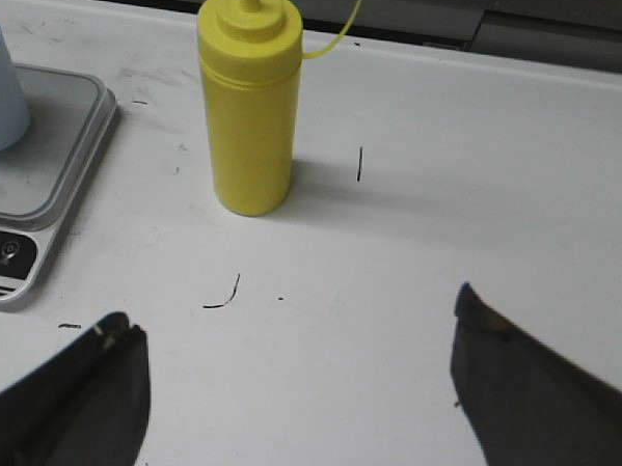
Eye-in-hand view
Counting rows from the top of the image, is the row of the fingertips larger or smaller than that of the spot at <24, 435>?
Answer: smaller
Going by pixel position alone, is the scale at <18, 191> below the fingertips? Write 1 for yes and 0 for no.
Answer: 0
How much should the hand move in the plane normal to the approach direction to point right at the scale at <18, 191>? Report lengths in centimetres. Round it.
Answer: left: 20 centimetres; down: 5 centimetres
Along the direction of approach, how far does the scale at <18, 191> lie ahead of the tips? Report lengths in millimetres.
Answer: ~251 millimetres
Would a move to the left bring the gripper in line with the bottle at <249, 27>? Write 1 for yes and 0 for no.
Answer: 1
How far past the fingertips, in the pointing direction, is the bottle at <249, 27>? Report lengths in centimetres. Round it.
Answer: ~19 centimetres
